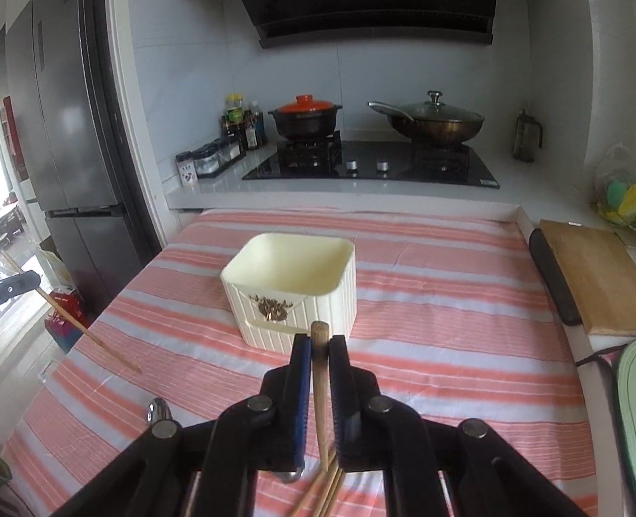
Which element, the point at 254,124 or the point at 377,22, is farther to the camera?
the point at 254,124

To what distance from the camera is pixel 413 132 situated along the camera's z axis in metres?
0.816

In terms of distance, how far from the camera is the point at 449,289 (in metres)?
0.504

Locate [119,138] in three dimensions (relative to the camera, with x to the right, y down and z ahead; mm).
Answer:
(-595, -362, 737)

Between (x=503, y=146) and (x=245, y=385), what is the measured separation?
1249 millimetres

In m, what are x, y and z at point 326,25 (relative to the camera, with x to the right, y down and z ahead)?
(0.032, -0.857, 0.897)

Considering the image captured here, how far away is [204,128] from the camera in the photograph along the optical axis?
3.482 feet

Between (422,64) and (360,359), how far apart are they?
1.106 meters

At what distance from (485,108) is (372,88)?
1.520ft

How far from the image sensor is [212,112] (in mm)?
1094

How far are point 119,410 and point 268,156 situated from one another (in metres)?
0.997

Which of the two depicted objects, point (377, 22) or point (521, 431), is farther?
point (377, 22)

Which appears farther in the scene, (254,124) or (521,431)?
(254,124)

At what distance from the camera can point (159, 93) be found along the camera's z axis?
2.607 ft

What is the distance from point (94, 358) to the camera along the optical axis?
42.9cm

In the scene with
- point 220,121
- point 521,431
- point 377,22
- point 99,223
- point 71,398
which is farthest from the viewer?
point 220,121

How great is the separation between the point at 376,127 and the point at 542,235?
85.9 centimetres

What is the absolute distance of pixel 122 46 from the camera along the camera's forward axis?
0.587 meters

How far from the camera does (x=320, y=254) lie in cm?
46.1

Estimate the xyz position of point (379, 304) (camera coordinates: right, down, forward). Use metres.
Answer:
(0.101, 0.075, 0.497)

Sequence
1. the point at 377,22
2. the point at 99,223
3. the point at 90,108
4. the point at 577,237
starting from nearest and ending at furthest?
the point at 577,237, the point at 90,108, the point at 377,22, the point at 99,223

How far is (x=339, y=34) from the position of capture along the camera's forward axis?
921 millimetres

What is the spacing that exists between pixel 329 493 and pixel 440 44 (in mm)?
1328
